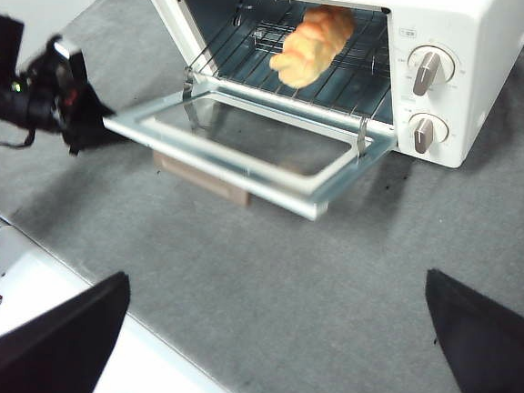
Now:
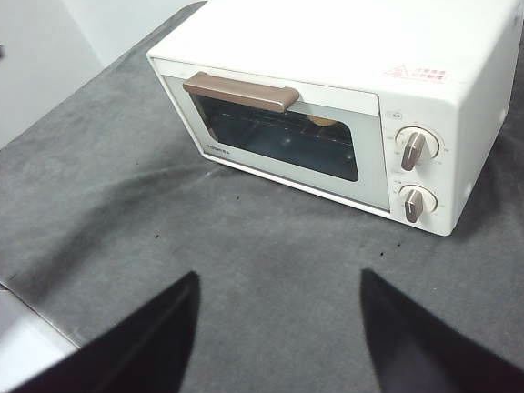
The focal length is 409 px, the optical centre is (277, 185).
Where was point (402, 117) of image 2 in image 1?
[416, 35]
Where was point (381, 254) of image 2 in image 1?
[387, 187]
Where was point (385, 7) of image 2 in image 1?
out of view
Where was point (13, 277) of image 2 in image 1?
[16, 213]
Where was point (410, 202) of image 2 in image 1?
[420, 131]
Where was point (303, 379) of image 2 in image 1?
[306, 307]
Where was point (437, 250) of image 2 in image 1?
[444, 183]
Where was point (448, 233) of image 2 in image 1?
[457, 165]
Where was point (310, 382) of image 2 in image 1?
[313, 310]
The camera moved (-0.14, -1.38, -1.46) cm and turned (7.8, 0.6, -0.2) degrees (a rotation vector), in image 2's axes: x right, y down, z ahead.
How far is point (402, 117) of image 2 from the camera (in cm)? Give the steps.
Match in image 1: (416, 35)
Lens distortion: small
With the camera's turn undone = (416, 35) rotated by (-7.8, -0.6, 0.2) degrees = (406, 96)
Shift in y = 96 - 117 = -21 px
Pixels from centre = 96 - 185 = -89 px
Depth = (focal length * move down - pixels from centre * move ahead) / shift = (409 * (-1.38) - (-89) * (-1.46)) / (-21) = (-564.42 - 129.94) / (-21) = -694.36 / (-21) = 33.1 cm
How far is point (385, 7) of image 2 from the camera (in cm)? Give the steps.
Match in image 1: out of view, so can't triangulate
Estimated depth ~ 40.9 cm
